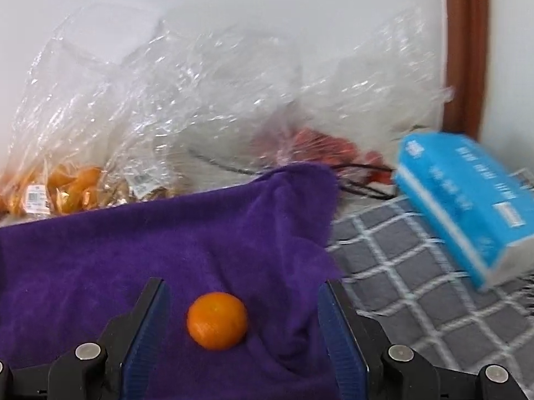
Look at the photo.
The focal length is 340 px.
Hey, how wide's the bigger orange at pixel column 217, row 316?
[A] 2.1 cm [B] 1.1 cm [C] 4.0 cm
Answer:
C
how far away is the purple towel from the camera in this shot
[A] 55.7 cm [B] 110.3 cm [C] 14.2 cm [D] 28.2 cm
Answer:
D
